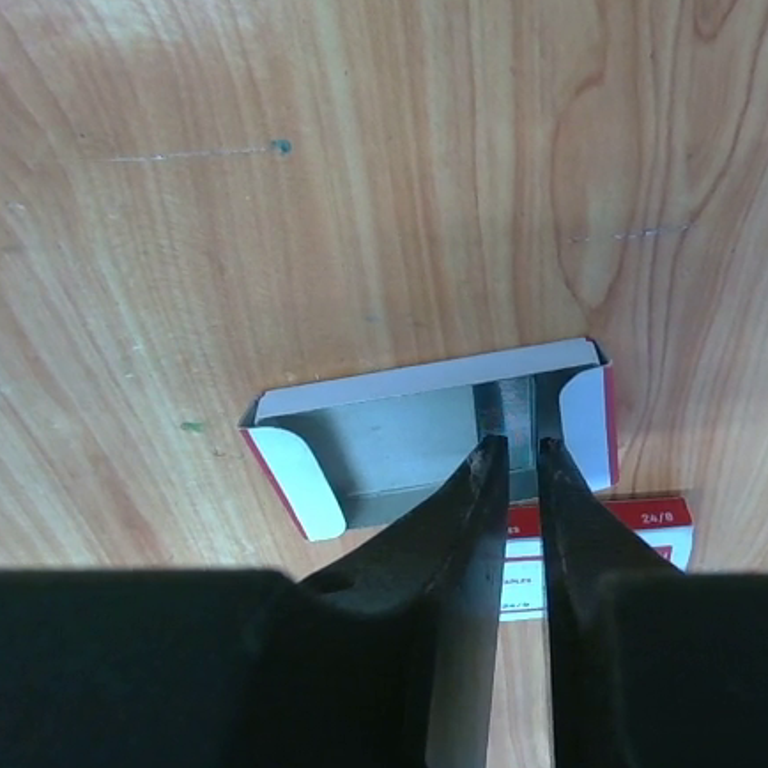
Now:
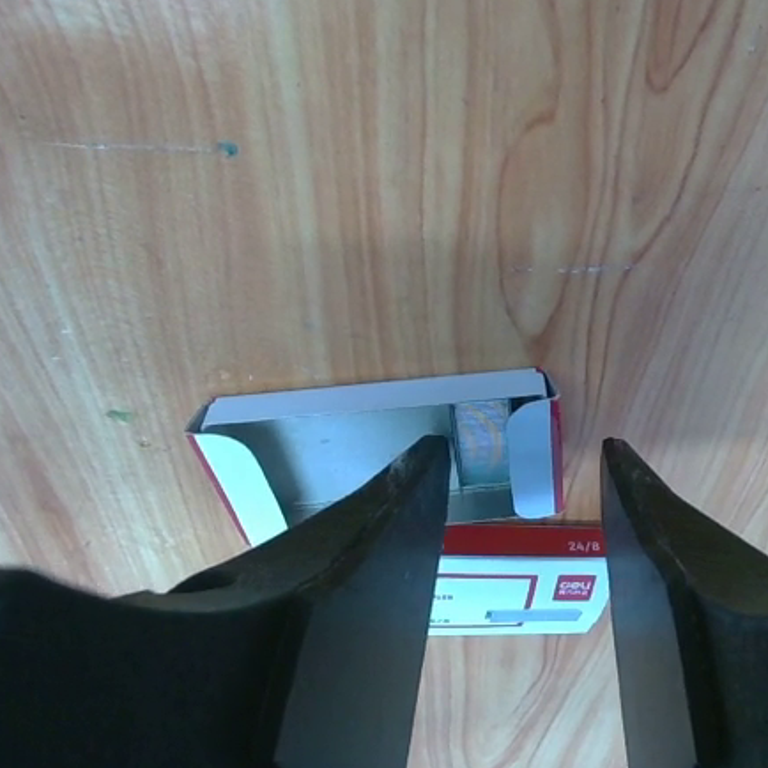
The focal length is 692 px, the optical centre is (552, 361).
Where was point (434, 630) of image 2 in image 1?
[515, 615]
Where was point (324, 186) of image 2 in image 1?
[378, 174]
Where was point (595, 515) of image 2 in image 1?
[666, 486]
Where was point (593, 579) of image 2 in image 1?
[670, 550]
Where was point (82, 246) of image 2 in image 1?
[146, 260]
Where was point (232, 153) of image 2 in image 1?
[286, 149]
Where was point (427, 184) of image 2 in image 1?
[480, 162]
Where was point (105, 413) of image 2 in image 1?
[179, 426]
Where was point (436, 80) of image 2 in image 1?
[482, 52]
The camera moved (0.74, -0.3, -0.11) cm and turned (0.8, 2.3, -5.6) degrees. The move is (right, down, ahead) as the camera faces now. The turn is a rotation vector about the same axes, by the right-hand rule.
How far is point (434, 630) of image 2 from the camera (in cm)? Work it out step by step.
In image 1: (515, 615)
Lens distortion: small
With the camera's turn undone = (515, 615) rotated by (-0.8, -2.3, 5.6) degrees = (462, 621)
Shift in x = 462 − 434 = 28 px
Pixels from centre = 462 − 552 = -90 px
Depth = (focal length × move right − pixels from centre × move ahead) ÷ shift = (692 × 0.74 − (-90) × (-0.11)) ÷ 28 = (512.08 − 9.9) ÷ 28 = 502.18 ÷ 28 = 17.9 cm
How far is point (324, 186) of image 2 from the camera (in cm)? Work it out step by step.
In image 1: (378, 174)
Lens distortion: small
With the camera's turn undone = (378, 174) rotated by (-0.8, -2.3, 5.6) degrees = (368, 165)
Shift in x = 368 − 324 = 44 px
Pixels from centre = 368 − 552 = -184 px
Depth = (focal length × move right − pixels from centre × move ahead) ÷ shift = (692 × 0.74 − (-184) × (-0.11)) ÷ 44 = (512.08 − 20.24) ÷ 44 = 491.84 ÷ 44 = 11.2 cm
